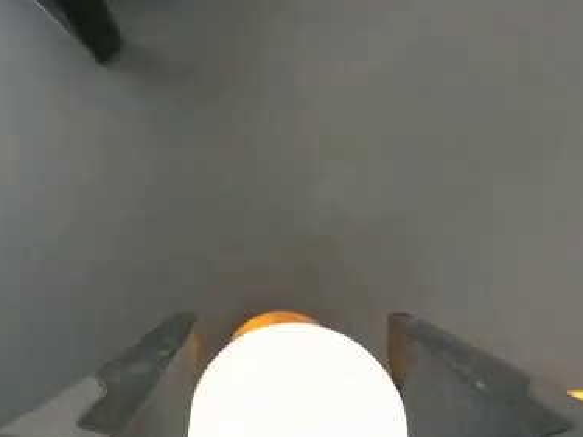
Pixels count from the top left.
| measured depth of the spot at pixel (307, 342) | 9.9 centimetres |
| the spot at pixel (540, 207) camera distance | 19.0 centimetres |
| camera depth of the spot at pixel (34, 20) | 16.0 centimetres |
